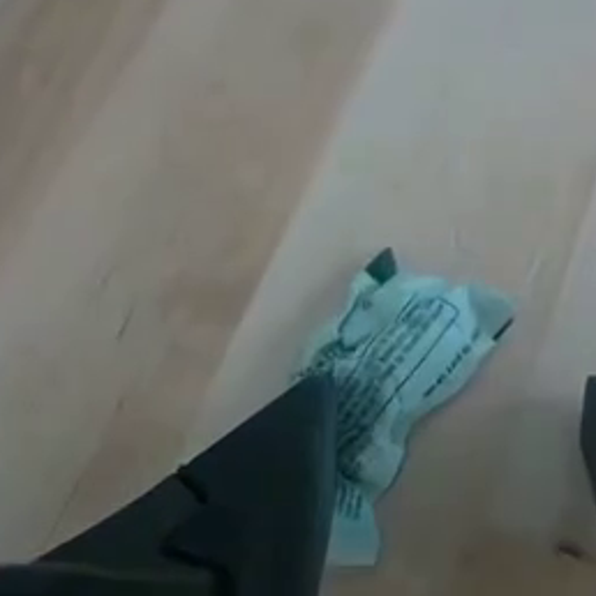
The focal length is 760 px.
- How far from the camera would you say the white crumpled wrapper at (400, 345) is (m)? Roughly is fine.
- About 0.11m.
